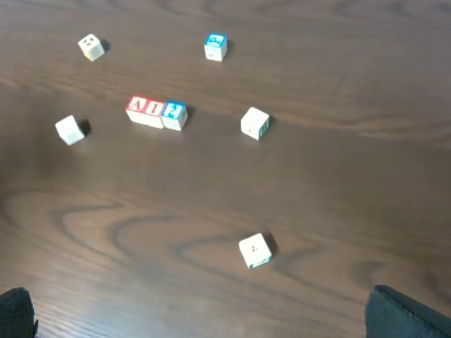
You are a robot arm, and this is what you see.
The estimated width of the side block at 256,123 is 0.04m.
In the real scene, the blue block at 214,47 and the side block at 256,123 are separated by 0.17m, point to point.
Measured from the camera, the side block at 256,123 is 0.49m away.
